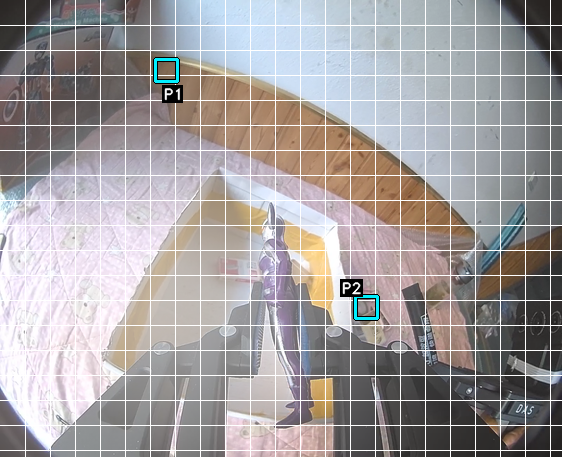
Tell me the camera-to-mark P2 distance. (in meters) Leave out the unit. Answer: 0.425
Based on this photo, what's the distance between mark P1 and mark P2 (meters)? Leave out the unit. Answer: 0.844
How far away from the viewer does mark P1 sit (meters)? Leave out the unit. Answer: 0.453
